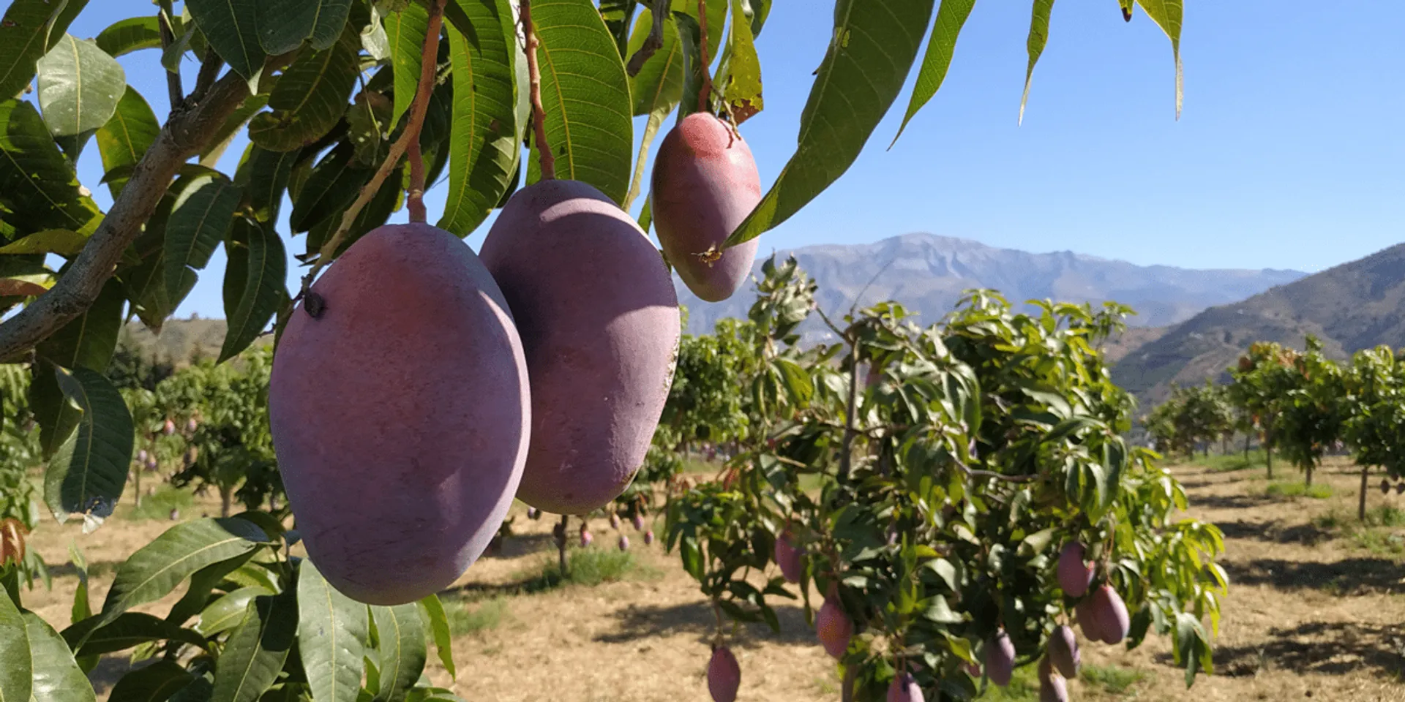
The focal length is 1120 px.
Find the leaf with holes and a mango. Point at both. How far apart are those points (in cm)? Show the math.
Leaf with holes: at (90, 448), depth ~ 62.4 cm
Mango: at (401, 414), depth ~ 38.4 cm
Difference across the image ~ 24.1 cm
Depth difference = 62.4 - 38.4 = 24.0 cm
Distance = sqrt(difference across the image**2 + depth difference**2) = sqrt(24.1**2 + 24.0**2) = 34.0 cm
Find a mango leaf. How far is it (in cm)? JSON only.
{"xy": [177, 561], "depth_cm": 68.6}
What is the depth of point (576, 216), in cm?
45.2
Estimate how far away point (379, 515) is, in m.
0.381
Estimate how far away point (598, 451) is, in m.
0.429
